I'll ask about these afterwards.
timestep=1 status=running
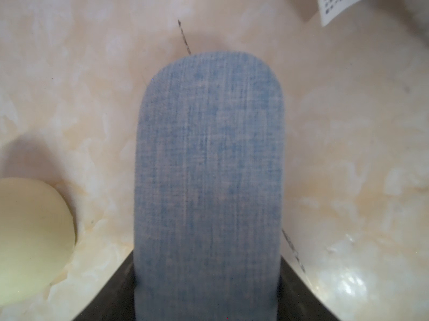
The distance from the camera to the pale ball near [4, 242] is 8.1 cm.
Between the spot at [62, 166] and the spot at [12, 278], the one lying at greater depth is the spot at [62, 166].
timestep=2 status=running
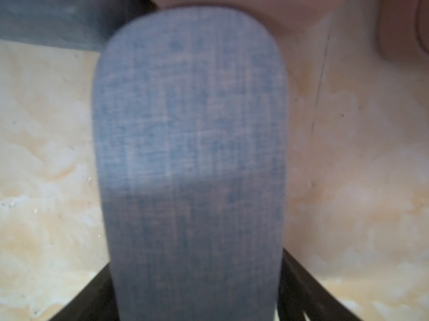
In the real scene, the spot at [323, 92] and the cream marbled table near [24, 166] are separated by 15.0 cm, point to point.
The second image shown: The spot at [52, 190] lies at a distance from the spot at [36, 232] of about 2.8 cm.
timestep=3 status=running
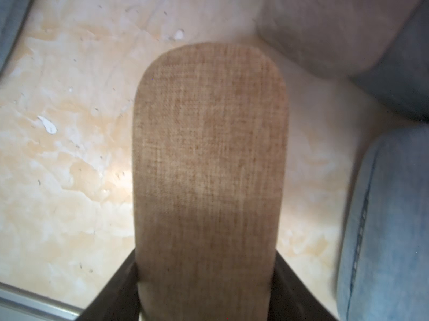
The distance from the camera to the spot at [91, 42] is 12.2 cm.
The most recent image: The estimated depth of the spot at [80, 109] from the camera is 13.0 cm.
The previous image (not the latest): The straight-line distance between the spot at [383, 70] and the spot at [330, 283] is 10.5 cm.
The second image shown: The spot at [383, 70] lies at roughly 8.4 cm from the camera.
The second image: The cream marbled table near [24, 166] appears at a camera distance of 8.4 cm.
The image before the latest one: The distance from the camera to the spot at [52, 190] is 8.8 cm.
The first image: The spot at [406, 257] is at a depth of 9.6 cm.
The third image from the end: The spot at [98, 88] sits 11.0 cm from the camera.
